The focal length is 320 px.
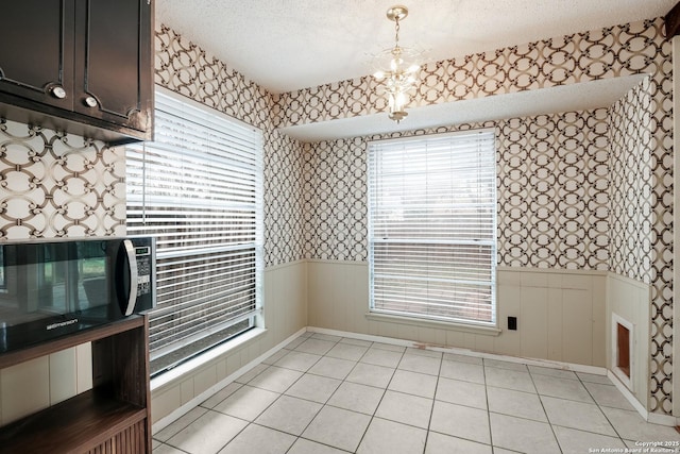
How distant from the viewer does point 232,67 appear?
276 centimetres

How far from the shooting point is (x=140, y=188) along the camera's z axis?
6.79 feet

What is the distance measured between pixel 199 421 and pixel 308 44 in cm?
283

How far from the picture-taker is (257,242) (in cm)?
317

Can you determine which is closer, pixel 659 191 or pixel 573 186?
pixel 659 191

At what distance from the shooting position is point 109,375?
1.53m

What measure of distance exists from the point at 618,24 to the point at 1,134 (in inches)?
142

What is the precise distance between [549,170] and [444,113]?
3.65ft

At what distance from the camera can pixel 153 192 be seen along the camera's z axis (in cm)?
215

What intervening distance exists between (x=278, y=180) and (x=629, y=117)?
121 inches

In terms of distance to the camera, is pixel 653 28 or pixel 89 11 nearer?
pixel 89 11

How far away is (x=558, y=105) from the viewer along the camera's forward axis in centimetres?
273

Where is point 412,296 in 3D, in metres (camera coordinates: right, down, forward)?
(0.81, 0.77, 3.54)

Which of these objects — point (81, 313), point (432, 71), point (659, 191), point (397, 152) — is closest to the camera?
point (81, 313)

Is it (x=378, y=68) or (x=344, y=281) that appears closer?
(x=378, y=68)

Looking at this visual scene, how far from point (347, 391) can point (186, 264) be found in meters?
1.63

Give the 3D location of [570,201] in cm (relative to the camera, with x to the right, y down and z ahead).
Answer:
(209, -23, 290)

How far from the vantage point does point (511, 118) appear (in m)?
3.07

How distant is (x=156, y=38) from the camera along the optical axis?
6.86 feet

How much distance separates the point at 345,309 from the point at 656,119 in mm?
3157

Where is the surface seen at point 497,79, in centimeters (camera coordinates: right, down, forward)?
(124, -116, 251)

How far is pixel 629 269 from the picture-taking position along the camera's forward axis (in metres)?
2.45

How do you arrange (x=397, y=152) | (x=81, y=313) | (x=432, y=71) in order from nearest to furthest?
(x=81, y=313) < (x=432, y=71) < (x=397, y=152)
